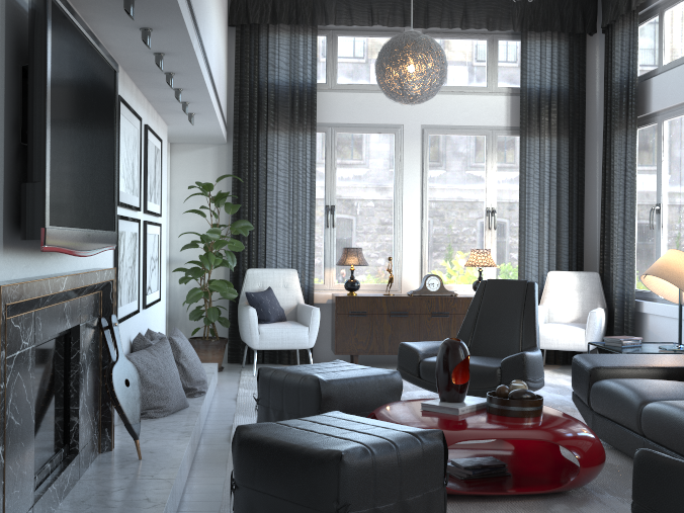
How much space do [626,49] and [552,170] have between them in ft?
3.86

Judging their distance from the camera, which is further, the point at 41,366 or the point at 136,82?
the point at 136,82

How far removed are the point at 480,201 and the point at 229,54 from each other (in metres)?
2.54

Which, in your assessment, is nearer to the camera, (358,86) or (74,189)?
(74,189)

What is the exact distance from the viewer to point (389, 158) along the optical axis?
25.8 feet

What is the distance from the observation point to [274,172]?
25.1 feet

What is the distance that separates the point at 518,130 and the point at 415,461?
5.39 meters

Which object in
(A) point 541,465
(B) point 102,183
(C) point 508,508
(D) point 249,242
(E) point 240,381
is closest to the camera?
(B) point 102,183

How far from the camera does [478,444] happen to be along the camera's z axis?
4441 mm

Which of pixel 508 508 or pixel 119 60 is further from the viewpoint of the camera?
pixel 119 60

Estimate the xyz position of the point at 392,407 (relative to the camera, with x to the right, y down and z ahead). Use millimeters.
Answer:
(227, 685, 4093)

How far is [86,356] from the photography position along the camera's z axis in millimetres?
3386

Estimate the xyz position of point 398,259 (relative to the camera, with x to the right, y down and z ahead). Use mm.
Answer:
(490, 26, 7856)

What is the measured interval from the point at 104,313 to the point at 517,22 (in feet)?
17.4

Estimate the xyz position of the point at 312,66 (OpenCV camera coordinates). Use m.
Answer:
(-0.26, -1.63, 7.64)

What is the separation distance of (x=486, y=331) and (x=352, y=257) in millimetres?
1962

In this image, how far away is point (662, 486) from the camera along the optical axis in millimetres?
2517

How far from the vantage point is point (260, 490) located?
304cm

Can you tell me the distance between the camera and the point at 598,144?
8.01 metres

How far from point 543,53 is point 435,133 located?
1.15 meters

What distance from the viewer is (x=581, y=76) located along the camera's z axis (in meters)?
7.88

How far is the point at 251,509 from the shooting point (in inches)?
121

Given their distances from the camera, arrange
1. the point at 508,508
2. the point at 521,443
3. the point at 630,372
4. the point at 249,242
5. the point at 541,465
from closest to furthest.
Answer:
the point at 508,508 → the point at 541,465 → the point at 521,443 → the point at 630,372 → the point at 249,242
